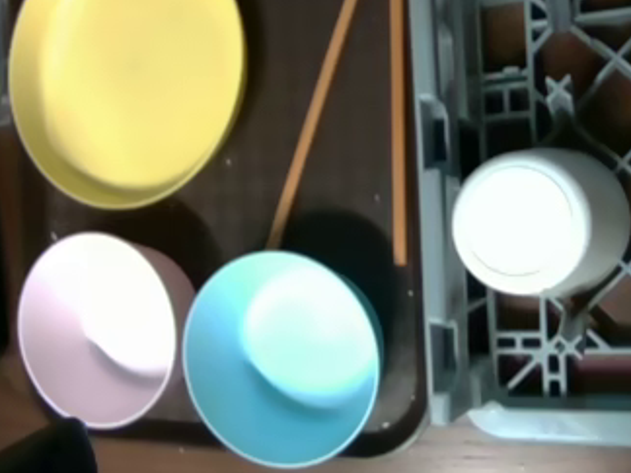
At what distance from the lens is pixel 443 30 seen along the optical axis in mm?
274

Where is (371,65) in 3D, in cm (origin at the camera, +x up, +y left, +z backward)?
(10.0, -3.3, -36.9)

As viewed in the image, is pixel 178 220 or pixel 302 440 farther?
pixel 178 220

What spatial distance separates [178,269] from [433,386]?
20.7 centimetres

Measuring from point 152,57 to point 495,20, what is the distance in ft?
0.743

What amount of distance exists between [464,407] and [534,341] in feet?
0.237

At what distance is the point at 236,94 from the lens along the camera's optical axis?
1.290 feet

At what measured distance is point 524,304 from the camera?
0.330 m

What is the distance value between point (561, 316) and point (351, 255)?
0.126 metres

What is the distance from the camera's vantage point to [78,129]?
0.461m

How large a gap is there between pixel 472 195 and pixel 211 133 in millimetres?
215

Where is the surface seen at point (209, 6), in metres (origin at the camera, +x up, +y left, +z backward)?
(0.146, 0.066, -0.413)

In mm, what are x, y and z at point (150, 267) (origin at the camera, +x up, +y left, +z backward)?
(-19, 97, -393)

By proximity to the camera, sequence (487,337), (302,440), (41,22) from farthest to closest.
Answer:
(41,22), (302,440), (487,337)

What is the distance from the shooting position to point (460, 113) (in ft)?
0.955

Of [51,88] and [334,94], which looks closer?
[334,94]

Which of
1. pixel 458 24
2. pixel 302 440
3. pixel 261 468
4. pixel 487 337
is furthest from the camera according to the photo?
pixel 261 468

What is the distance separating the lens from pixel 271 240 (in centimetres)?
39.7

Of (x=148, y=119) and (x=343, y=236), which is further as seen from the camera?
(x=148, y=119)

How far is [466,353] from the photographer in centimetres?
28.5

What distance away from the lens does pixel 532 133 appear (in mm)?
322

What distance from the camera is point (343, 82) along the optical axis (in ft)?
1.238

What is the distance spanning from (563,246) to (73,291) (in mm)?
333
